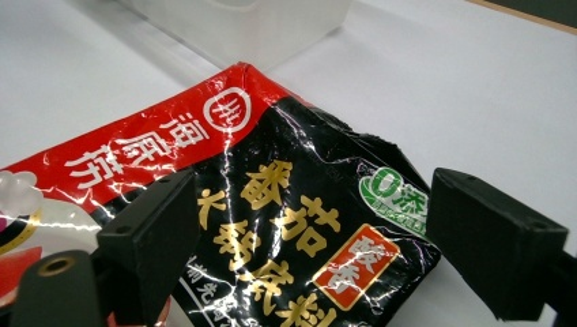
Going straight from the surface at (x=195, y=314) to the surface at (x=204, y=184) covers 5.0 centimetres.
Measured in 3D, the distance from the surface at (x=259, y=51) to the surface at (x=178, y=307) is 15.5 centimetres.
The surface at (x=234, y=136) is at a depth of 14.3 centimetres.
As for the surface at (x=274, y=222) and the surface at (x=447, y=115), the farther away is the surface at (x=447, y=115).
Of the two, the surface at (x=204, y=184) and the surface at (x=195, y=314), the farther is the surface at (x=204, y=184).
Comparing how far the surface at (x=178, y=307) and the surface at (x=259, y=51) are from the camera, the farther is the surface at (x=259, y=51).
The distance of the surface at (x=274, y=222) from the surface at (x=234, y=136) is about 4.8 centimetres.
